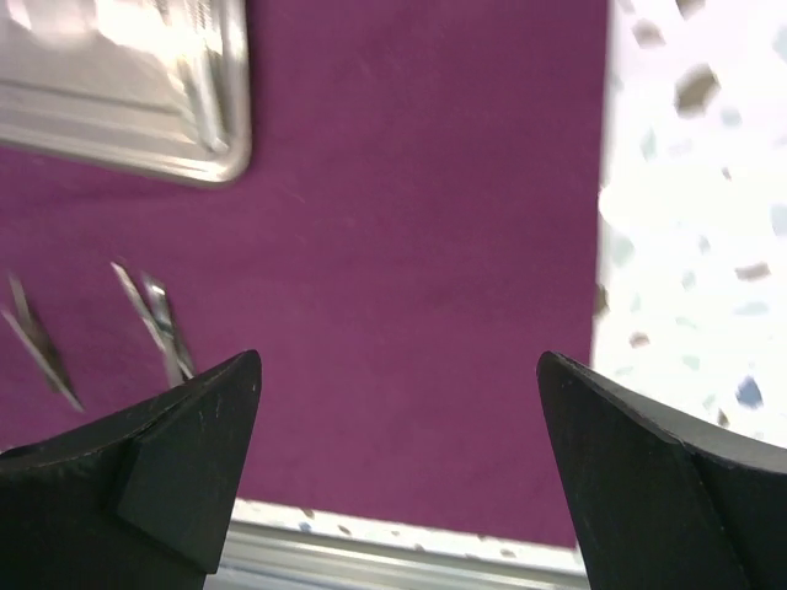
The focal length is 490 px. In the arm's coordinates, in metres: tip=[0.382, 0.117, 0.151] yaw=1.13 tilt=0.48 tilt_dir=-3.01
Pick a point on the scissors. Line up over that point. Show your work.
Scissors: pixel (154, 312)
Spot straight below the gripper: (468, 225)
Gap right in the picture ≈ -0.232 m
Gap up in the picture ≈ -0.089 m
Picture right, in the arm's axes = (cos(yaw), sin(yaw)) = (cos(1.13), sin(1.13)) = (0.427, 0.904)
Picture up, in the arm's axes = (-sin(yaw), cos(yaw)) = (-0.904, 0.427)
Move = gap right × picture right + gap up × picture up = -0.232 × (0.427, 0.904) + (-0.089) × (-0.904, 0.427) = (-0.019, -0.248) m
Target = tip + move = (0.382, 0.117) + (-0.019, -0.248) = (0.363, -0.131) m
Length of the move = √((-0.019)² + (-0.248)²) = 0.249 m
Lined up before moving (within 0.02 m)? 0.249 ≥ 0.02, so no
